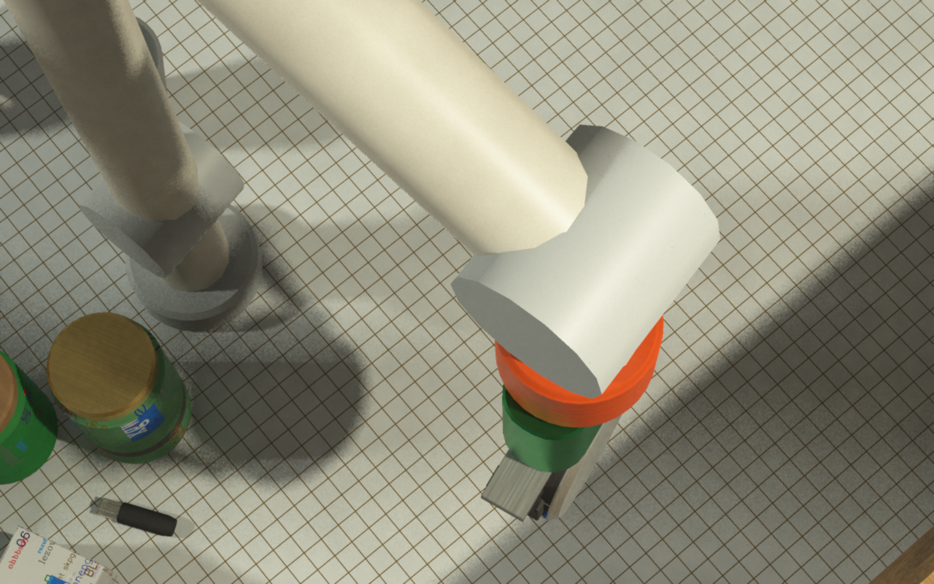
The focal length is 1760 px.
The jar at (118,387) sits 109.1 cm from the camera.
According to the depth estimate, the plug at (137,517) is 119.2 cm from the camera.
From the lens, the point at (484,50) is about 130.6 cm away.
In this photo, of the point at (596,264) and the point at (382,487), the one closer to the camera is the point at (596,264).
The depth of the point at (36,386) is 117.9 cm.
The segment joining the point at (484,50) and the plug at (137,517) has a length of 42.2 cm.
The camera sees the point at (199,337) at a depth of 124.1 cm.
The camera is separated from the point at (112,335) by 110.1 cm.
